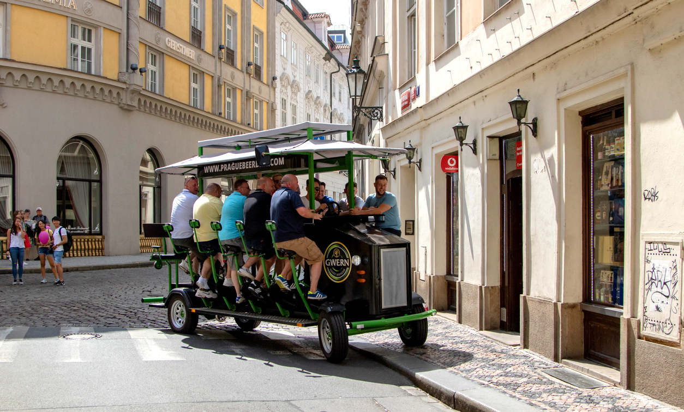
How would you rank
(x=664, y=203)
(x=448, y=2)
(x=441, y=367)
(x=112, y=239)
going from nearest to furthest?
1. (x=664, y=203)
2. (x=441, y=367)
3. (x=448, y=2)
4. (x=112, y=239)

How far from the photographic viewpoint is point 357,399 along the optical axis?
553cm

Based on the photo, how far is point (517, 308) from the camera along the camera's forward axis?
8.68m

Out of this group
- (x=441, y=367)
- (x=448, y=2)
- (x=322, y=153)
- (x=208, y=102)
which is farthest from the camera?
(x=208, y=102)

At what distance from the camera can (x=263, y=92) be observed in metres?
37.3

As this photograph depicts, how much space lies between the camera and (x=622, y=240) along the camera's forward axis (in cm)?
624

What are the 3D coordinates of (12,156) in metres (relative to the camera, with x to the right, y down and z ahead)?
(-10.79, -1.63, 20.47)

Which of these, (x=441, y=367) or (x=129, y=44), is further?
(x=129, y=44)

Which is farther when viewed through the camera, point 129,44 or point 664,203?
point 129,44

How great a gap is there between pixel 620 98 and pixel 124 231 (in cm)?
2119

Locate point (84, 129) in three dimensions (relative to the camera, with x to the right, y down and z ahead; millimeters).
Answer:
(-9251, -2751, 22453)

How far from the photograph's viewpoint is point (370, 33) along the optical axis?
22.5 meters

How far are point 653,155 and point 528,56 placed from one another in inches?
101

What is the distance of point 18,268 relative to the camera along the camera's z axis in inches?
635

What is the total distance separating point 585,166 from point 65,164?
20.0 metres

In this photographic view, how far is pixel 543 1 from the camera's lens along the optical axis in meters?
7.20

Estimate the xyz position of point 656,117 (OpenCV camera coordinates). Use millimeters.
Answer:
(2680, -756, 5332)

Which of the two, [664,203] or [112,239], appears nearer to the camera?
[664,203]

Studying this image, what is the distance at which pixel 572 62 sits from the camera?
21.9 ft

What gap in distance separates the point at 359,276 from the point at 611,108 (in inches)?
126

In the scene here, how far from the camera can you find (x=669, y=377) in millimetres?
5008

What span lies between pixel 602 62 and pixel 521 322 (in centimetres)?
314

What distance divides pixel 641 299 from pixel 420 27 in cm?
789
